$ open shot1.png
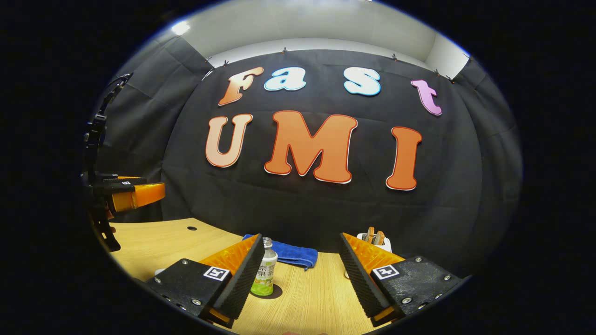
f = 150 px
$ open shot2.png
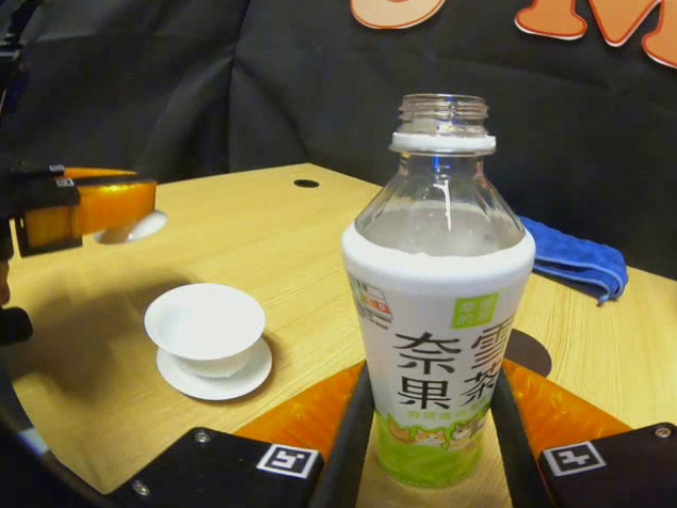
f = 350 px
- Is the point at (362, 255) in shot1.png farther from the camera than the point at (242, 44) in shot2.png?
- No
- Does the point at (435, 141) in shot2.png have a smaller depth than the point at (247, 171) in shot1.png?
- Yes
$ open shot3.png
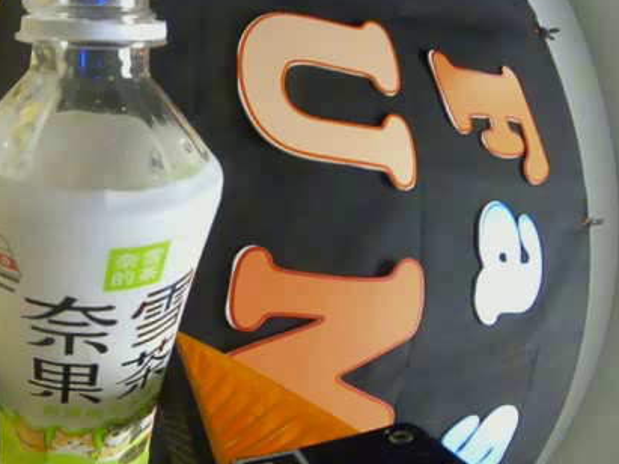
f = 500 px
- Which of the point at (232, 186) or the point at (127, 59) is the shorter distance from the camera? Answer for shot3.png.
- The point at (127, 59)
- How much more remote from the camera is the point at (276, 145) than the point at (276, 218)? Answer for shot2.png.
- About 324 mm
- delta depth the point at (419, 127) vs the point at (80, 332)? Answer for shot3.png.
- About 566 mm
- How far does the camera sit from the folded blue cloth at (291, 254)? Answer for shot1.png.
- About 391 mm
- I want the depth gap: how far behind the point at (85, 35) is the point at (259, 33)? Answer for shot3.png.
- About 489 mm
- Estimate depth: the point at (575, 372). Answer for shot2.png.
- About 190 mm
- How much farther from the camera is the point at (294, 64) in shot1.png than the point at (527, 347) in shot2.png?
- 357 mm
